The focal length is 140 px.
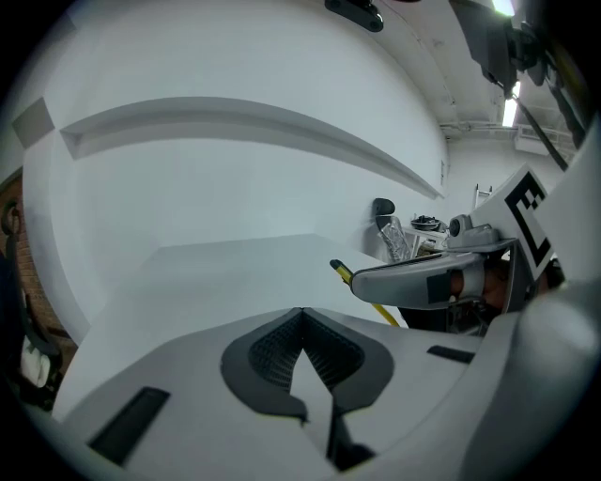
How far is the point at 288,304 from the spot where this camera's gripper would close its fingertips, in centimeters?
25.1

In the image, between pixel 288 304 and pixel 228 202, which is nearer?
pixel 288 304

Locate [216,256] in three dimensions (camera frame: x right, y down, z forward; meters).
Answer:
(-0.367, 0.076, 0.561)

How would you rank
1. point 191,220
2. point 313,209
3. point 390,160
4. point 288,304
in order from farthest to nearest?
point 390,160 → point 313,209 → point 191,220 → point 288,304

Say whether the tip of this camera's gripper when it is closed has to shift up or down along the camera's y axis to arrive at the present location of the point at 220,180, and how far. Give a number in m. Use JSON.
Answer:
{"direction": "up", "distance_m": 0.366}

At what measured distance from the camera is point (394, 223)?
1.293m

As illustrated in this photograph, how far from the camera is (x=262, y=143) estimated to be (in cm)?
70.7

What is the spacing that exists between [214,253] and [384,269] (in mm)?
672

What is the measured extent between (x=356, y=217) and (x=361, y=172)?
15.75 inches

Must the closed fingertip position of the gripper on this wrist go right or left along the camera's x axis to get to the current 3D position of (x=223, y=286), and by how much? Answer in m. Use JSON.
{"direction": "left", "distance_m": 0.240}

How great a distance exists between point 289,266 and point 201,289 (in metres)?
0.307

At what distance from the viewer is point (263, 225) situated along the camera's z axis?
0.847m

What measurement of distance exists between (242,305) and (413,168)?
80.35 inches

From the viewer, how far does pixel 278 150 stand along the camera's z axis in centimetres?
76.1

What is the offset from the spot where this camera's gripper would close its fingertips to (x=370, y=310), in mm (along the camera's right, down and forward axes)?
(167, 125, 204)

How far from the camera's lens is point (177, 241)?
626 millimetres

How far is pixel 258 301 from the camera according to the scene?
339 mm

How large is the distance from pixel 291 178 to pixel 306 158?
0.593 feet

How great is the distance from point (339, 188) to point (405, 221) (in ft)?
4.441

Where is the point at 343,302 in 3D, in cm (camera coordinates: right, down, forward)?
(11.0, 16.6, 34.3)

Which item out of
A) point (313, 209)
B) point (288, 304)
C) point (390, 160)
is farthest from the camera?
point (390, 160)

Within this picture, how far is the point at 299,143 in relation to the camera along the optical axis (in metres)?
0.803

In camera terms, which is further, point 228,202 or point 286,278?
point 228,202

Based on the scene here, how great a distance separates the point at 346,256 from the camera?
633mm

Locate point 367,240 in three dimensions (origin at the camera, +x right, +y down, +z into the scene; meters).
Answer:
(0.687, 0.006, 1.380)

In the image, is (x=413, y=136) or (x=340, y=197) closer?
(x=340, y=197)

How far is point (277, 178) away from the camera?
0.808m
